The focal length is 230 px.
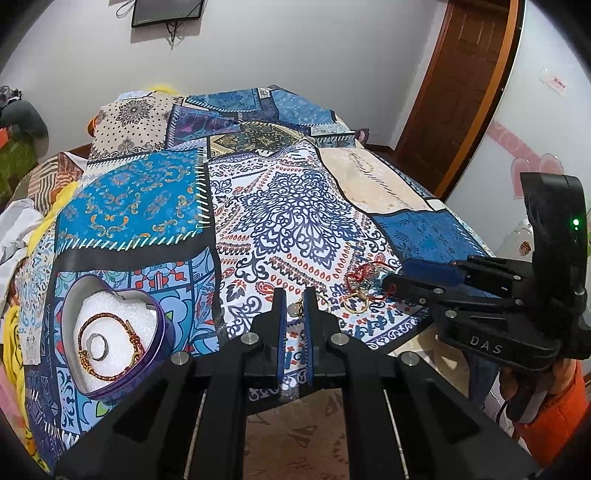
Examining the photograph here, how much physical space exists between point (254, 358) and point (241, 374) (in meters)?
0.011

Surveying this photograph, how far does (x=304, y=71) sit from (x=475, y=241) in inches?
60.08

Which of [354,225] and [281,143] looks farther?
[281,143]

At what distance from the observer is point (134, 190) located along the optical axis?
0.243 meters

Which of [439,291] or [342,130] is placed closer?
[439,291]

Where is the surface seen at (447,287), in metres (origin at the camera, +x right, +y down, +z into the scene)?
(0.104, 0.034, 0.129)

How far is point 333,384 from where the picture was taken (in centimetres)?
6.6

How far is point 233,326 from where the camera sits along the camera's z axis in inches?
5.42

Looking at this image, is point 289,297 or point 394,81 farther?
point 394,81

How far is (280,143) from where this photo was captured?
46.2cm

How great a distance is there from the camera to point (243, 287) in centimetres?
15.5

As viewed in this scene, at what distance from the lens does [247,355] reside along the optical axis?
0.073 meters

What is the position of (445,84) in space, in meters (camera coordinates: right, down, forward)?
(1.260, -1.299, 1.264)

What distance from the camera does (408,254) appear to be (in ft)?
0.697

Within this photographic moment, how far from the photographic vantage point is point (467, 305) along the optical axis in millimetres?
101

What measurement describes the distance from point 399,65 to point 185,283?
2.195 m

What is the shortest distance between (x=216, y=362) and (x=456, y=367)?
0.511 feet
